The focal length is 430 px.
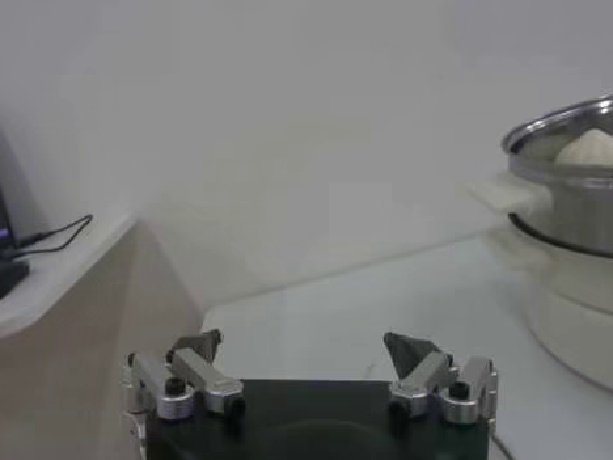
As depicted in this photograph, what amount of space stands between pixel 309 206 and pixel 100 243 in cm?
32.9

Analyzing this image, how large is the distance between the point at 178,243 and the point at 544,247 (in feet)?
1.82

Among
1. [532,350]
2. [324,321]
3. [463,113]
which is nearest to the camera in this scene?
[532,350]

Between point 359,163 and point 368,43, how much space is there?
179 mm

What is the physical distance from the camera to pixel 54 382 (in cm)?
81.5

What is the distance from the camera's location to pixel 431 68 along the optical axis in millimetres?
667

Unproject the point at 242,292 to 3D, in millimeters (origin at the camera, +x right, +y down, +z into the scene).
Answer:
(-115, 113, 771)

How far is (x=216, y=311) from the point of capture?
0.75 metres

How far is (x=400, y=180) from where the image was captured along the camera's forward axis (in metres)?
0.72

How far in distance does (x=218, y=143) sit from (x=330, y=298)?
0.30 meters

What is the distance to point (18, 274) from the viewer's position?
1.665 ft

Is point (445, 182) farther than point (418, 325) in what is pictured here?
Yes

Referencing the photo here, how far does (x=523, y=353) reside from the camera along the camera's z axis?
1.553 feet

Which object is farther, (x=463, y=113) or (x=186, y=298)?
(x=186, y=298)

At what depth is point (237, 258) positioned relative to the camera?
751 mm

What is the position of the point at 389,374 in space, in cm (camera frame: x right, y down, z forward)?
(9.6, 16.6, 50.0)

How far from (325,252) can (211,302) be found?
0.23m

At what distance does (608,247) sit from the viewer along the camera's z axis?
34.4 cm

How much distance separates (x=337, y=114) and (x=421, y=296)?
12.02 inches

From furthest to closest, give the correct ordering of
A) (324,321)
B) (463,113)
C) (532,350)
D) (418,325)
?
(463,113)
(324,321)
(418,325)
(532,350)

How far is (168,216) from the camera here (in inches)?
28.45

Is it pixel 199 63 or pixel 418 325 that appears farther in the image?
pixel 199 63

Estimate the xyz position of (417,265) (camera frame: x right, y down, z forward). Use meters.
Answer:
(0.180, 0.058, 0.712)
